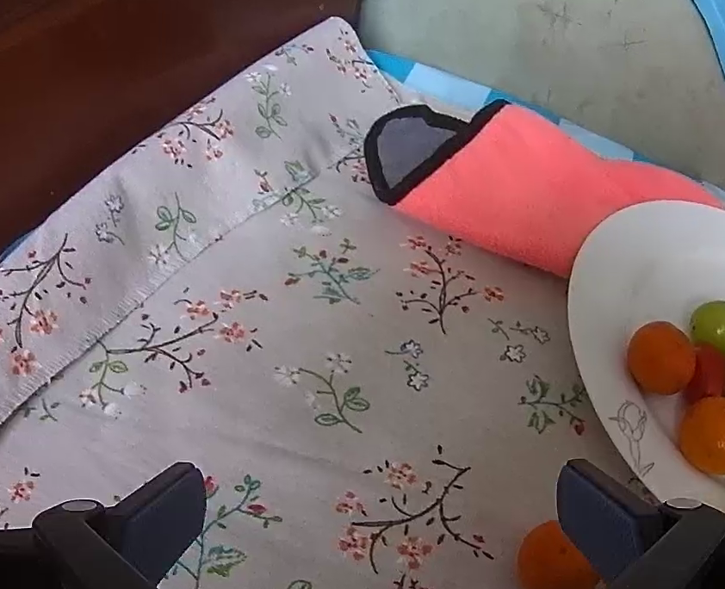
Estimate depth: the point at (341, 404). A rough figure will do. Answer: 24 cm.
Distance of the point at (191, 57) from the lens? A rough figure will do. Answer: 30 cm.
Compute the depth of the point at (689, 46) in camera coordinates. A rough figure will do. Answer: 36 cm.
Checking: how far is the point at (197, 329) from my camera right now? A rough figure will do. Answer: 26 cm.
